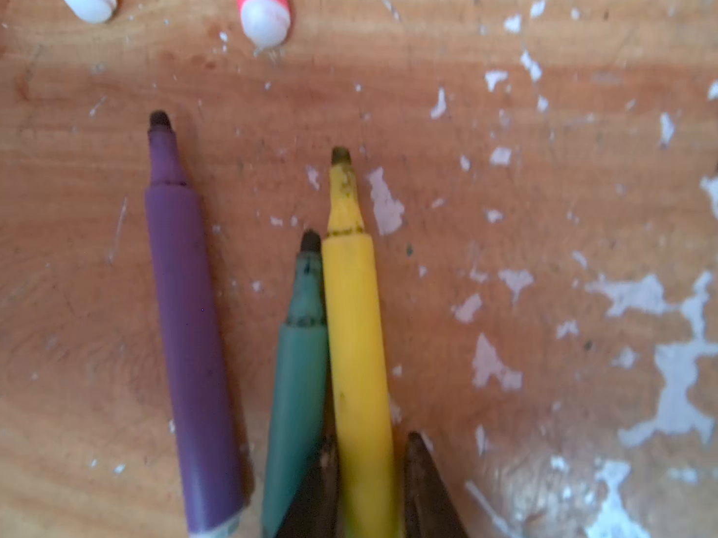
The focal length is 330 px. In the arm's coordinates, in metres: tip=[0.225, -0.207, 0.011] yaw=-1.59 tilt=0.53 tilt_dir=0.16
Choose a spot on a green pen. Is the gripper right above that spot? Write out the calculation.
Green pen: pixel (300, 377)
Where the gripper would land: (363, 454)
Gap right in the image ≈ -0.016 m
Gap up in the image ≈ 0.022 m
Image right, in the arm's axes = (cos(yaw), sin(yaw)) = (cos(-1.59), sin(-1.59)) = (-0.019, -1.000)
Image up, in the arm's axes = (-sin(yaw), cos(yaw)) = (1.000, -0.019)
Move = gap right * image right + gap up * image up = -0.016 * (-0.019, -1.000) + 0.022 * (1.000, -0.019) = (0.022, 0.016) m
Goal = tip + move = (0.225, -0.207) + (0.022, 0.016) = (0.247, -0.191) m
Length of the move = sqrt(0.022^2 + 0.016^2) = 0.027 m
Lined up (within 0.02 m)? 0.027 >= 0.02, so no
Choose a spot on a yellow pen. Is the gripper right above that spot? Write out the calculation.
Yellow pen: pixel (353, 337)
Where the gripper would land: (363, 454)
Gap right in the image ≈ -0.001 m
Gap up in the image ≈ 0.033 m
Image right, in the arm's axes = (cos(yaw), sin(yaw)) = (cos(-1.59), sin(-1.59)) = (-0.019, -1.000)
Image up, in the arm's axes = (-sin(yaw), cos(yaw)) = (1.000, -0.019)
Move = gap right * image right + gap up * image up = -0.001 * (-0.019, -1.000) + 0.033 * (1.000, -0.019) = (0.033, 0.000) m
Goal = tip + move = (0.225, -0.207) + (0.033, 0.000) = (0.258, -0.207) m
Length of the move = sqrt(0.033^2 + 0.000^2) = 0.033 m
Lined up (within 0.02 m)? 0.033 >= 0.02, so no
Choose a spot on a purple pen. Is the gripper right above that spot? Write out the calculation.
Purple pen: pixel (188, 337)
Where the gripper would land: (363, 454)
Gap right in the image ≈ -0.051 m
Gap up in the image ≈ 0.031 m
Image right, in the arm's axes = (cos(yaw), sin(yaw)) = (cos(-1.59), sin(-1.59)) = (-0.019, -1.000)
Image up, in the arm's axes = (-sin(yaw), cos(yaw)) = (1.000, -0.019)
Move = gap right * image right + gap up * image up = -0.051 * (-0.019, -1.000) + 0.031 * (1.000, -0.019) = (0.032, 0.050) m
Goal = tip + move = (0.225, -0.207) + (0.032, 0.050) = (0.257, -0.157) m
Length of the move = sqrt(0.032^2 + 0.050^2) = 0.059 m
Lined up (within 0.02 m)? 0.059 >= 0.02, so no
